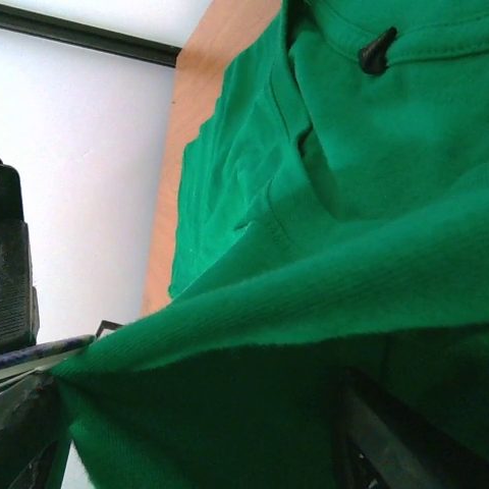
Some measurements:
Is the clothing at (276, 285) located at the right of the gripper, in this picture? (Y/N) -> Y.
